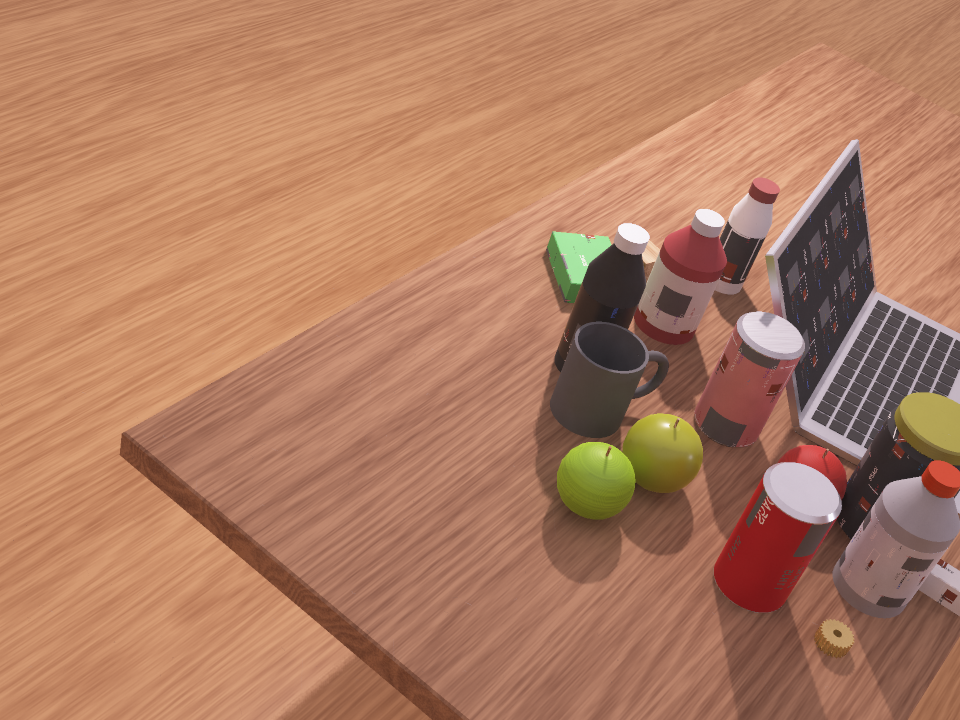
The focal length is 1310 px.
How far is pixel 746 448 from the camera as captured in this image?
49.67 inches

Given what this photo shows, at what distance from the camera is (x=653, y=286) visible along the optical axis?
1334 mm

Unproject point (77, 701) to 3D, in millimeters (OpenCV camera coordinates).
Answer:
(-485, 412, 1583)

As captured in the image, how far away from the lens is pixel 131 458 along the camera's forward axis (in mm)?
1091

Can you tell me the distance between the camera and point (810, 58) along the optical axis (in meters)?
1.985

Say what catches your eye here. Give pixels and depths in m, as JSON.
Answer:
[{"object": "bottle", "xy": [683, 280], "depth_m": 1.305}, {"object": "laptop", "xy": [850, 322], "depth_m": 1.424}]

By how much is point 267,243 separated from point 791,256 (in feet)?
4.231

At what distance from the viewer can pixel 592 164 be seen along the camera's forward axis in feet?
9.285

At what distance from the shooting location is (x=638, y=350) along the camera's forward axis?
1.212 m

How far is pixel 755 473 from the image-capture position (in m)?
1.237

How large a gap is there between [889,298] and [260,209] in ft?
4.199

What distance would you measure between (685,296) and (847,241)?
218 mm

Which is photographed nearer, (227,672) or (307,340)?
(307,340)

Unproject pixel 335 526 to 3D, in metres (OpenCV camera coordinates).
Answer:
(-0.117, 0.135, 1.062)

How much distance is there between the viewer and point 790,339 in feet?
3.937

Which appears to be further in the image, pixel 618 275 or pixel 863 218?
pixel 863 218

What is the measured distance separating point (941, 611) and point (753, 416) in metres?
0.237

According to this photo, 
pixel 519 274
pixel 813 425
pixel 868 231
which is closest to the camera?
pixel 813 425
